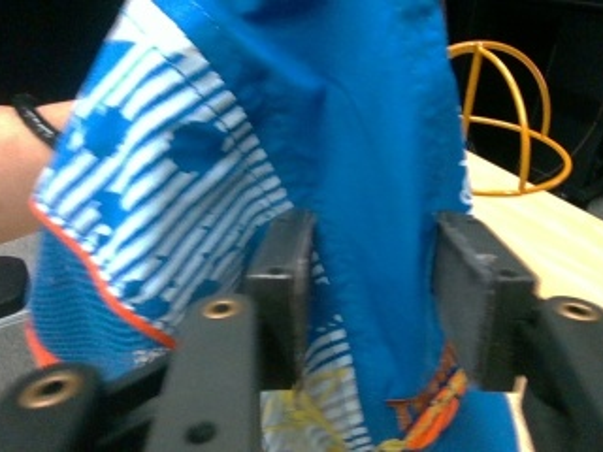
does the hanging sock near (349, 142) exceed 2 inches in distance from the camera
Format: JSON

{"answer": true}

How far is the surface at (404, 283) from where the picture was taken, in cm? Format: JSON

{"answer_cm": 10.6}

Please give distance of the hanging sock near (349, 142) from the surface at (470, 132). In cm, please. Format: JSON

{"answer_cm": 170.7}

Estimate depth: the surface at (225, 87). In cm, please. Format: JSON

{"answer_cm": 11.2}

